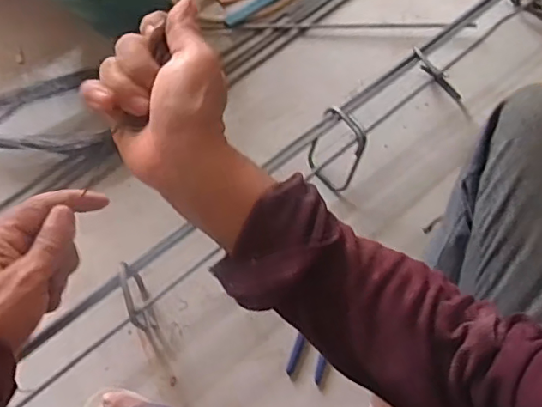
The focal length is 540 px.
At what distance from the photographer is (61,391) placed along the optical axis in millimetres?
788

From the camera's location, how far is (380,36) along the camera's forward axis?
3.181ft

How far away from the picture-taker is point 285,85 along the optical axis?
3.176 feet

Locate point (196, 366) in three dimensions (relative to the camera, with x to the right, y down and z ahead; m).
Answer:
(-0.108, 0.236, 0.794)

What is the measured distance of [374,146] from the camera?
0.908 metres

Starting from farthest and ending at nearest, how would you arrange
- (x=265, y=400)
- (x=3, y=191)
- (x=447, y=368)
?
(x=3, y=191), (x=265, y=400), (x=447, y=368)

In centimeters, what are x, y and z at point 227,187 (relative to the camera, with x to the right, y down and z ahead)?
(-2.8, -1.0, 34.8)

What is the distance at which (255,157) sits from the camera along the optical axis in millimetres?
902

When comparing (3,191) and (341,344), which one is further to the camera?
(3,191)

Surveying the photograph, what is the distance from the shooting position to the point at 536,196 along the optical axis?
0.458 metres

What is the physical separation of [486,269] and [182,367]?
48.5 centimetres

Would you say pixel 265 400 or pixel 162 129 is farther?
pixel 265 400

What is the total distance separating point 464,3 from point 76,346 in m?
0.885

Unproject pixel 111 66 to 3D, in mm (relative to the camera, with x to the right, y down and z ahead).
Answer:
(-109, -93, 375)

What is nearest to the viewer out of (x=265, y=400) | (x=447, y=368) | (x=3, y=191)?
(x=447, y=368)

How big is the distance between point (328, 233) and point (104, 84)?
0.582 feet

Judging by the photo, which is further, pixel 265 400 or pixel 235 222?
pixel 265 400

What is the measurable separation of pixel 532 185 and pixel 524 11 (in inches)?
24.45

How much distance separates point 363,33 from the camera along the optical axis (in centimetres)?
97.7

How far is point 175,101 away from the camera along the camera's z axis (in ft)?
1.105

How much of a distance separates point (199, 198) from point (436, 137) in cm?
64.9

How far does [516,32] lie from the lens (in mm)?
954

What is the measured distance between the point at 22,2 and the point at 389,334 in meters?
0.996
